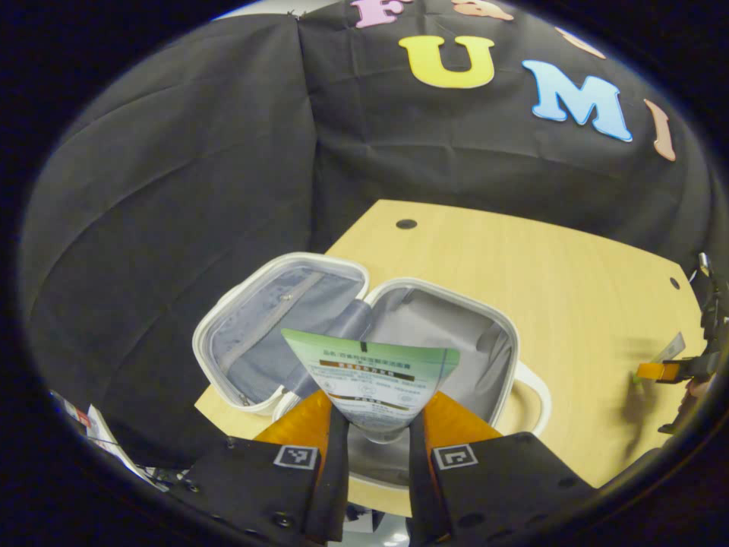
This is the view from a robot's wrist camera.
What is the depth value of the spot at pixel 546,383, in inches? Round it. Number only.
10
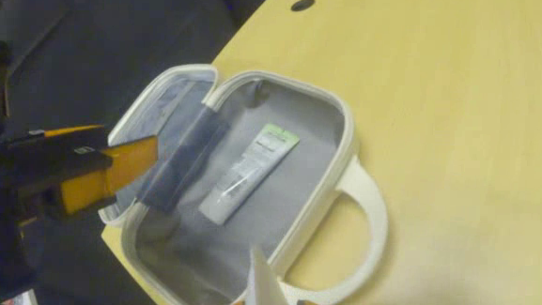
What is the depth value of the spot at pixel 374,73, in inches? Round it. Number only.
14
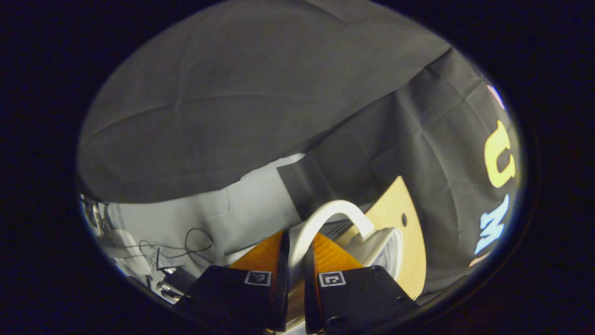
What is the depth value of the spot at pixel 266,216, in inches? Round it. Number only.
42
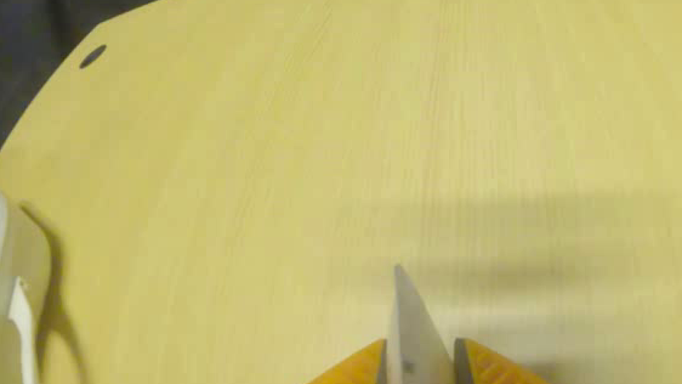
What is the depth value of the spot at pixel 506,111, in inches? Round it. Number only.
8
